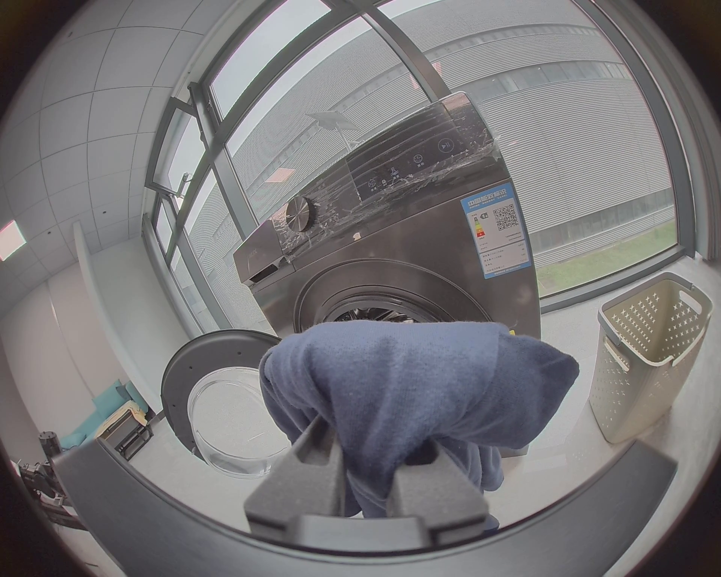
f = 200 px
the spot at x=184, y=245 distance to camera (centimetres) = 205
the spot at x=220, y=302 z-depth (centimetres) = 220
the spot at x=317, y=291 vs the spot at x=336, y=153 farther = spot at x=336, y=153
